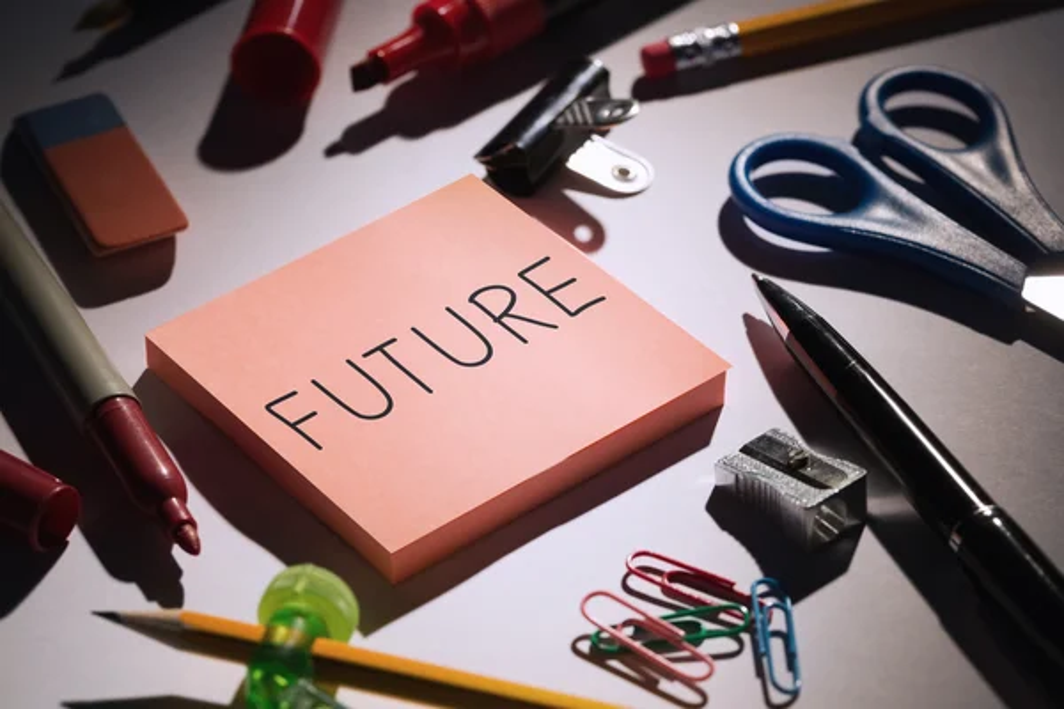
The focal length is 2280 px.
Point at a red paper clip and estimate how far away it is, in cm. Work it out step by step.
Pixel: (657, 633)
Edge pixels: (584, 598), (710, 676)
Apparent size = sqrt((710 - 584)^2 + (676 - 598)^2) = 148 px
Real size: about 2.4 cm
Depth = focal length * real size / apparent size = 2280 * 2.4 / 148 = 37.0 cm
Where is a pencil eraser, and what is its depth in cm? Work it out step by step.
Pixel: (101, 174)
Edge pixels: (46, 109), (155, 238)
Apparent size = sqrt((155 - 46)^2 + (238 - 109)^2) = 169 px
Real size: about 3.3 cm
Depth = focal length * real size / apparent size = 2280 * 3.3 / 169 = 44.5 cm
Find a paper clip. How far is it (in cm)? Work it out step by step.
Pixel: (680, 624)
Edge pixels: (593, 644), (751, 615)
Apparent size = sqrt((751 - 593)^2 + (644 - 615)^2) = 161 px
Real size: about 2.6 cm
Depth = focal length * real size / apparent size = 2280 * 2.6 / 161 = 36.8 cm
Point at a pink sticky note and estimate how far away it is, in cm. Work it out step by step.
Pixel: (435, 374)
Edge pixels: (158, 374), (722, 364)
Apparent size = sqrt((722 - 158)^2 + (374 - 364)^2) = 564 px
Real size: about 9.9 cm
Depth = focal length * real size / apparent size = 2280 * 9.9 / 564 = 40.0 cm
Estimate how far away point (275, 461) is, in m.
0.388
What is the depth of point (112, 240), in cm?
42.9
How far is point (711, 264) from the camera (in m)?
0.431
